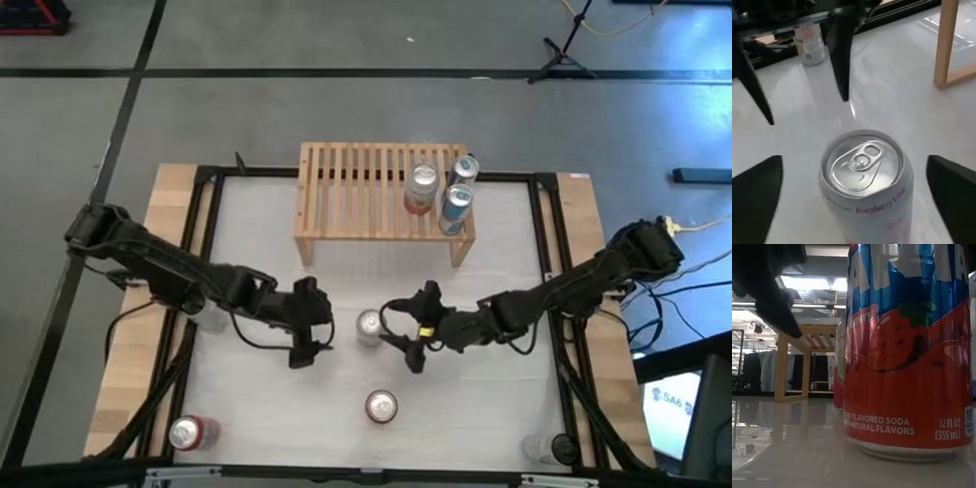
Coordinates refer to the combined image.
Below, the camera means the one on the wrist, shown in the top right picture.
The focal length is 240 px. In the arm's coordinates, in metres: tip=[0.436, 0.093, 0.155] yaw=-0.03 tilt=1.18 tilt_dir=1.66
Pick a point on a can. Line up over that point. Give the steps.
Can: at (866, 190)
Going straight down, the gripper lands at: (870, 212)
Offset right in the picture ~ 0.001 m
Offset up in the picture ~ 0.007 m
Picture right, in the arm's axes = (cos(yaw), sin(yaw)) = (cos(-0.03), sin(-0.03)) = (1.000, -0.030)
Picture up, in the arm's axes = (-sin(yaw), cos(yaw)) = (0.030, 1.000)
Move = offset right * picture right + offset up * picture up = 0.001 * (1.000, -0.030) + 0.007 * (0.030, 1.000) = (0.001, 0.007) m
Goal = tip + move = (0.436, 0.093) + (0.001, 0.007) = (0.437, 0.100) m
Length of the move = sqrt(0.001**2 + 0.007**2) = 0.007 m
Lined up already (within 0.02 m)? 0.007 < 0.02, so yes
